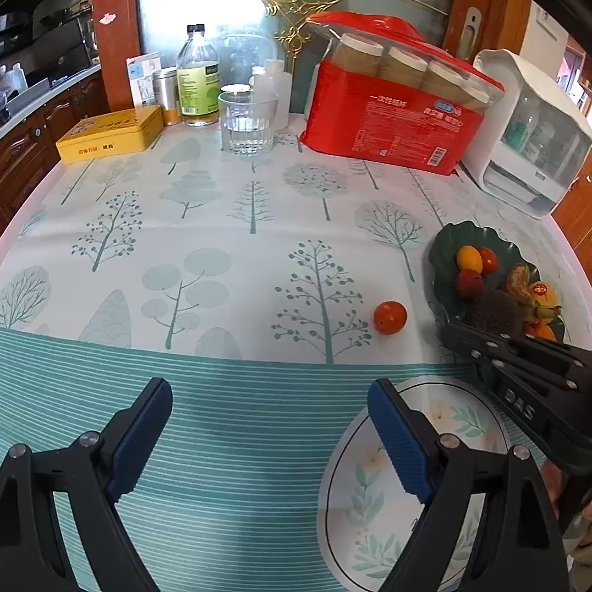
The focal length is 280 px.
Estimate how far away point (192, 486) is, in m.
0.160
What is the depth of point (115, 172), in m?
0.334
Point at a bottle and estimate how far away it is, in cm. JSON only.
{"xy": [198, 79], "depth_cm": 33.1}
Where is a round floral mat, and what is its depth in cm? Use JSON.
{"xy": [374, 496], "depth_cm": 15.9}
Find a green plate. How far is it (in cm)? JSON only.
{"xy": [438, 252], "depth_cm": 25.0}
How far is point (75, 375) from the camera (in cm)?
19.1
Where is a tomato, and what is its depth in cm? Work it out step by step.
Pixel: (390, 317)
Edges: (390, 300), (390, 335)
Size in pixels = 335 - 300 = 35 px
True size ≈ 2.9 cm
Distance from the camera = focal length × true size / size in pixels = 280 × 2.9 / 35 = 23.2 cm
